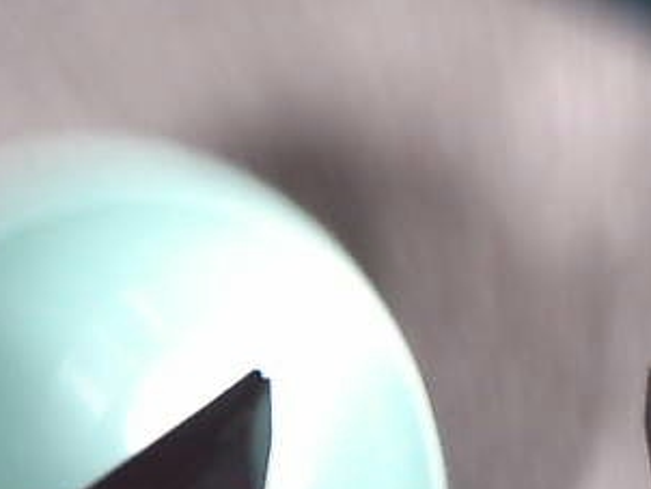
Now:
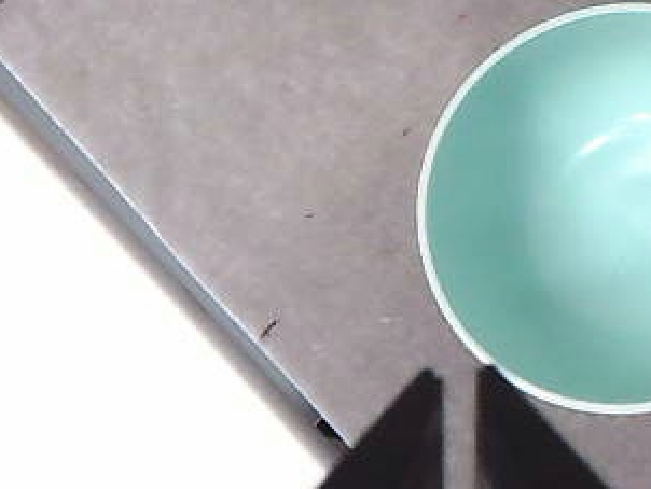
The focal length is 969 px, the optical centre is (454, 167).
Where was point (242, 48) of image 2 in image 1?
out of view
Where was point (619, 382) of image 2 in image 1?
out of view
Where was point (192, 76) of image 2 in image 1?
out of view
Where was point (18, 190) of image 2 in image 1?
out of view
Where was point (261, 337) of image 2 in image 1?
out of view
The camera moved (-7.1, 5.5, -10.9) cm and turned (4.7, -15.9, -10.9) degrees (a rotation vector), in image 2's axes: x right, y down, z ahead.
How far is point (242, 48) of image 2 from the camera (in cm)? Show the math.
In image 1: out of view, so can't triangulate
Depth by eye ≈ 40.7 cm
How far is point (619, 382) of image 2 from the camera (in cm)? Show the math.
In image 1: out of view, so can't triangulate
Depth by eye ≈ 28.4 cm
